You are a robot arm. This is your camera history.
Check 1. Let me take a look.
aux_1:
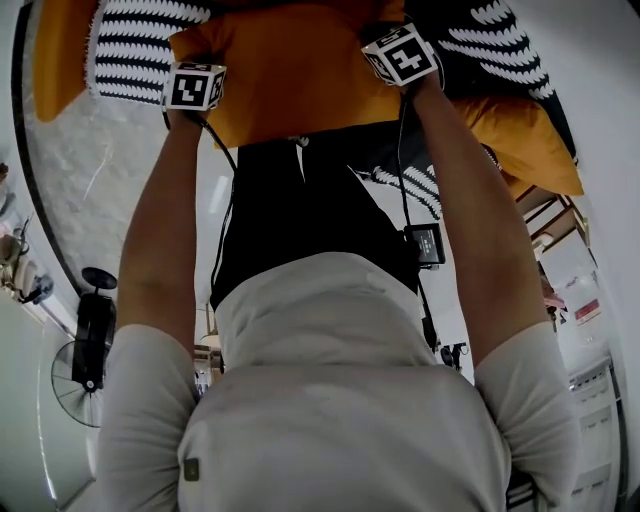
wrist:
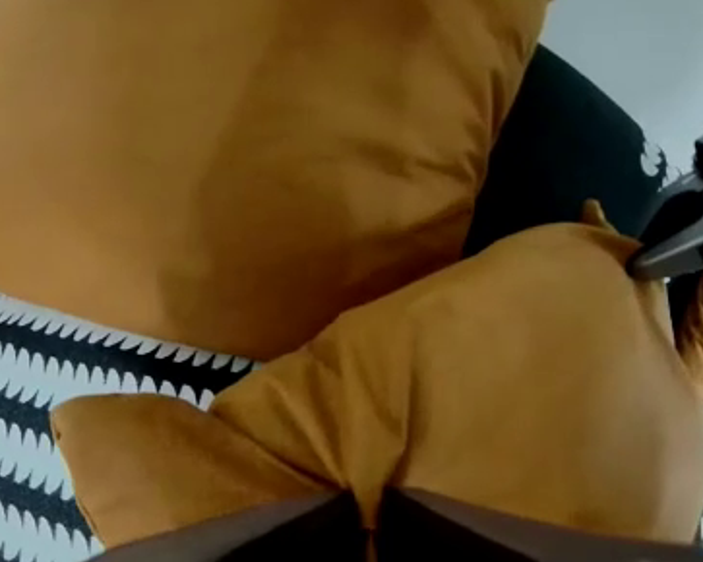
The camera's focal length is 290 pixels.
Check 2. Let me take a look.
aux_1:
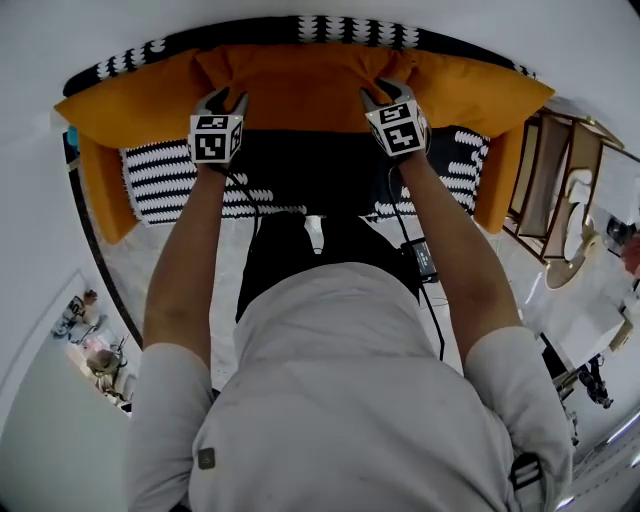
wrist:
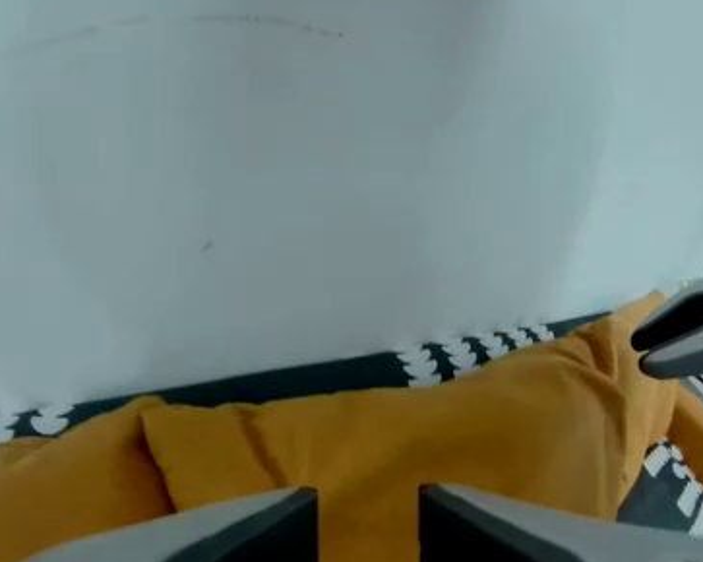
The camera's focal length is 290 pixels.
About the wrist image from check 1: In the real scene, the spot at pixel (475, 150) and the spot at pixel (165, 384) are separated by 292 mm, point to point.
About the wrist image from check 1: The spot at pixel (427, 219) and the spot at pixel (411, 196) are 21 mm apart.
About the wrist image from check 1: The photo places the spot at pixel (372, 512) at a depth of 85 mm.
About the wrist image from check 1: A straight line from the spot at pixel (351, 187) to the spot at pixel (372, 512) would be 170 mm long.
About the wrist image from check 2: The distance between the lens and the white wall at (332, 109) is 234 mm.
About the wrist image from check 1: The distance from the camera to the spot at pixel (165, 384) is 211 mm.
